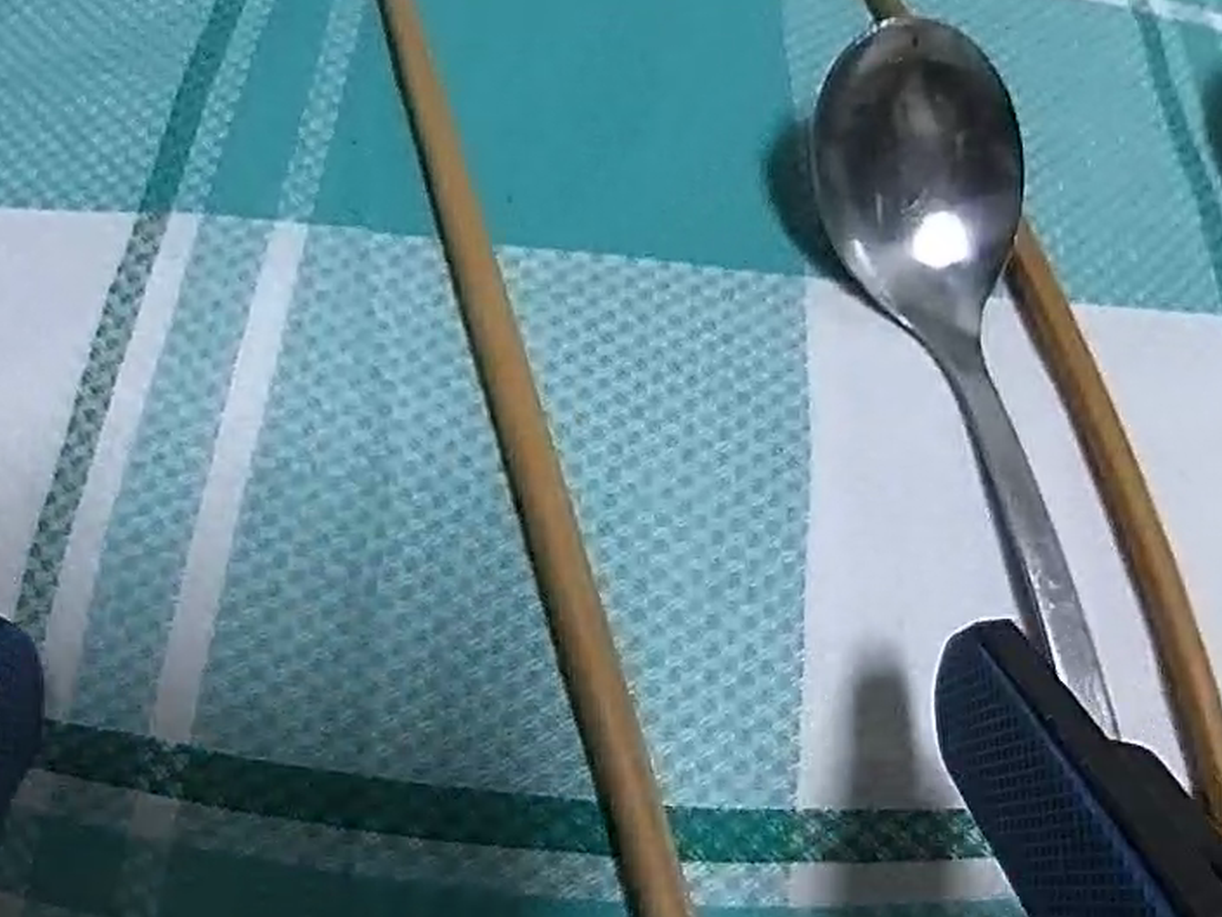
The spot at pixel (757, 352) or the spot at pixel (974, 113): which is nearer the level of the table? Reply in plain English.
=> The one that's lower is the spot at pixel (757, 352).
